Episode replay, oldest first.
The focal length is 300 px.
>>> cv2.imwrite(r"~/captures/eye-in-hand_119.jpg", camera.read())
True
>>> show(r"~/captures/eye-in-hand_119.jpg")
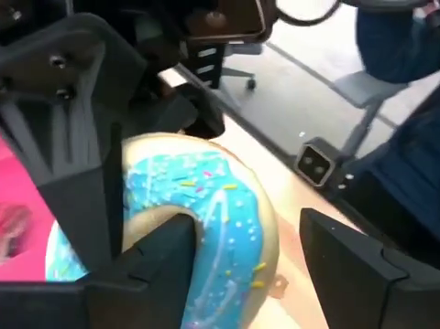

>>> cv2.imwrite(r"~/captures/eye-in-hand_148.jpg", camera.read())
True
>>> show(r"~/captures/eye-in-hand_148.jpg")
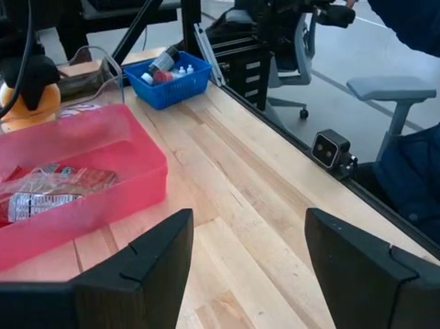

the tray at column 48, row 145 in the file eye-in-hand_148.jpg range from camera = 46 cm
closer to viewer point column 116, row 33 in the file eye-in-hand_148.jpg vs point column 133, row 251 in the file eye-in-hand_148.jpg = point column 133, row 251 in the file eye-in-hand_148.jpg
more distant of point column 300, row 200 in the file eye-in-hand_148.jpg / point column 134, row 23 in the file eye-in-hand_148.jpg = point column 134, row 23 in the file eye-in-hand_148.jpg
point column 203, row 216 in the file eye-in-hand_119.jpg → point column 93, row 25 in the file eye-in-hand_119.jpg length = 6 cm
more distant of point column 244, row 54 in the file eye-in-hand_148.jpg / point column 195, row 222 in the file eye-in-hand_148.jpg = point column 244, row 54 in the file eye-in-hand_148.jpg
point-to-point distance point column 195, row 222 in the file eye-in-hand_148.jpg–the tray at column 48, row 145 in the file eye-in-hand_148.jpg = 26 cm
